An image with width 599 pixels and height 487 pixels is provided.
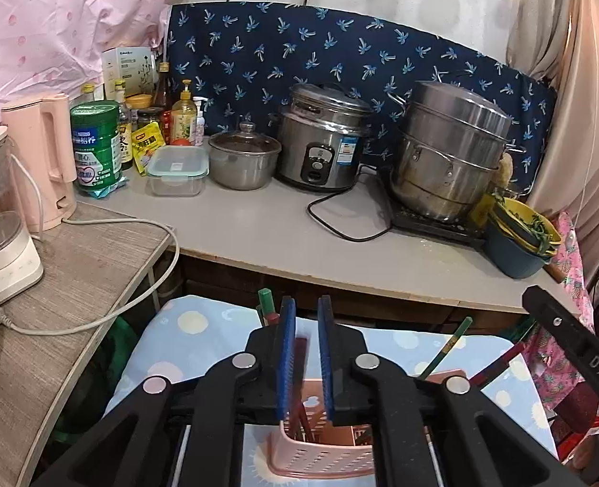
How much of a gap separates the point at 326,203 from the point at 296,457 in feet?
1.98

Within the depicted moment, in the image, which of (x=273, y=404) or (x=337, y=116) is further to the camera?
(x=337, y=116)

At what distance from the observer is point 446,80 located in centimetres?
77.3

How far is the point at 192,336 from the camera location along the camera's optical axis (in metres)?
0.40

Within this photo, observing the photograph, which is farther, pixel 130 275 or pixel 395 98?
pixel 395 98

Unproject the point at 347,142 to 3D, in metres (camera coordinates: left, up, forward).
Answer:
(-0.119, 0.250, 0.691)

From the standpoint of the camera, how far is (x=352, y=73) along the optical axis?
0.81m

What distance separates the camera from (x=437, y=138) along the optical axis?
1.889 ft

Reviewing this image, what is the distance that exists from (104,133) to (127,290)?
373 millimetres

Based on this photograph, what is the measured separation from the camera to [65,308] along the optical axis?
29.9 cm

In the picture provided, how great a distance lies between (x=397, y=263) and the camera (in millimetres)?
586

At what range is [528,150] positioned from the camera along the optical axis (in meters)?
0.76

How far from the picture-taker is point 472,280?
22.83 inches

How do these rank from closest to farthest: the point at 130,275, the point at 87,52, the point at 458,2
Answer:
the point at 130,275, the point at 87,52, the point at 458,2

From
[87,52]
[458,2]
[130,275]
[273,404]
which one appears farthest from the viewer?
[458,2]

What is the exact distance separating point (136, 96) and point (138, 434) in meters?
0.99

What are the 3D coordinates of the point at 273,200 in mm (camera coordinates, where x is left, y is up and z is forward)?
(62, 104, 704)

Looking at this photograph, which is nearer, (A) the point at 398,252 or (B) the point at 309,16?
(A) the point at 398,252

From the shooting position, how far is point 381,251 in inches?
24.03

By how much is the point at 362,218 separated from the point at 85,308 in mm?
618

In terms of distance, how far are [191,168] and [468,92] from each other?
0.65 metres

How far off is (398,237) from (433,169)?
0.18 m

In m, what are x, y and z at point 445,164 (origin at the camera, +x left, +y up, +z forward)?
(-0.325, 0.174, 0.580)
